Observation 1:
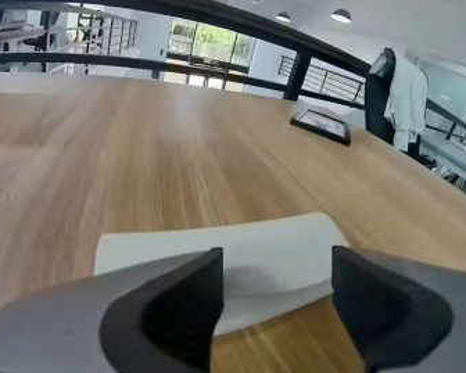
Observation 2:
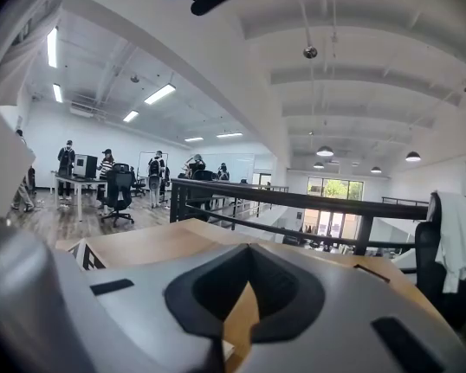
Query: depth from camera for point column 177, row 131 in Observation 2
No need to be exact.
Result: 237 inches
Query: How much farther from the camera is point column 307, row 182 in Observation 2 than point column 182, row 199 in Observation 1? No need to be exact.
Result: 197 inches
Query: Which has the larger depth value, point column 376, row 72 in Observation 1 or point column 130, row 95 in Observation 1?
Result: point column 376, row 72 in Observation 1
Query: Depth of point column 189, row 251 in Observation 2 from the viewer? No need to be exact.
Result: 19 inches
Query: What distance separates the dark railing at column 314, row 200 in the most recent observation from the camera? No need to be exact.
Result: 25 inches
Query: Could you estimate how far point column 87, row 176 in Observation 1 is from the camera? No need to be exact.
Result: 8 inches
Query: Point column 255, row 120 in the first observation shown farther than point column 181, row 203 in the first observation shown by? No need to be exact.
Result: 9 inches
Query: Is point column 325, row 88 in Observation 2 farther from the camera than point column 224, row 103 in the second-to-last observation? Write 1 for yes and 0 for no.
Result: 1
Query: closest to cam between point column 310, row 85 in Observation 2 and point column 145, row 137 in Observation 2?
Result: point column 310, row 85 in Observation 2
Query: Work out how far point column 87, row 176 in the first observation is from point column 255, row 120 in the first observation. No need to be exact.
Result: 13 inches
